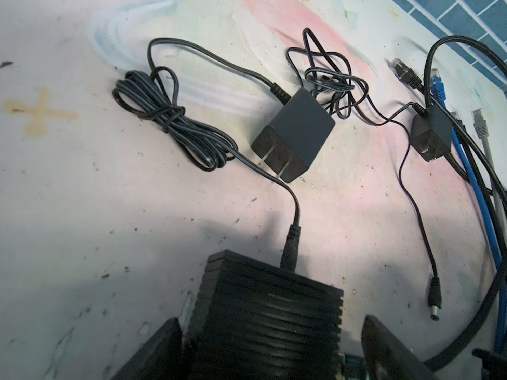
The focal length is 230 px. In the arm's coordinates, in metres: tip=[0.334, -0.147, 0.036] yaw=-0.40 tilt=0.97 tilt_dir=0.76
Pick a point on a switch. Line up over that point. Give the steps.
Switch: pixel (263, 311)
Going straight down, the gripper lands at: (268, 327)
Offset right in the image ~ -0.008 m
Offset up in the image ~ 0.006 m
Image right, in the arm's axes = (cos(yaw), sin(yaw)) = (cos(-0.40), sin(-0.40)) = (0.921, -0.389)
Image up, in the arm's axes = (-sin(yaw), cos(yaw)) = (0.389, 0.921)
Move = offset right * image right + offset up * image up = -0.008 * (0.921, -0.389) + 0.006 * (0.389, 0.921) = (-0.005, 0.009) m
New position = tip + move = (0.334, -0.147) + (-0.005, 0.009) = (0.329, -0.138) m
Length of the move = sqrt((-0.005)**2 + 0.009**2) = 0.010 m
Already lined up (within 0.02 m)? 0.010 < 0.02, so yes
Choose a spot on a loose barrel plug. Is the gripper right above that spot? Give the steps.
Loose barrel plug: pixel (435, 298)
Going straight down, the gripper lands at: (268, 327)
Offset right in the image ~ 0.165 m
Offset up in the image ~ 0.008 m
Image right, in the arm's axes = (cos(yaw), sin(yaw)) = (cos(-0.40), sin(-0.40)) = (0.921, -0.389)
Image up, in the arm's axes = (-sin(yaw), cos(yaw)) = (0.389, 0.921)
Move = offset right * image right + offset up * image up = 0.165 * (0.921, -0.389) + 0.008 * (0.389, 0.921) = (0.155, -0.057) m
New position = tip + move = (0.334, -0.147) + (0.155, -0.057) = (0.489, -0.204) m
Length of the move = sqrt(0.155**2 + (-0.057)**2) = 0.165 m
Lined up (within 0.02 m)? 0.165 >= 0.02, so no
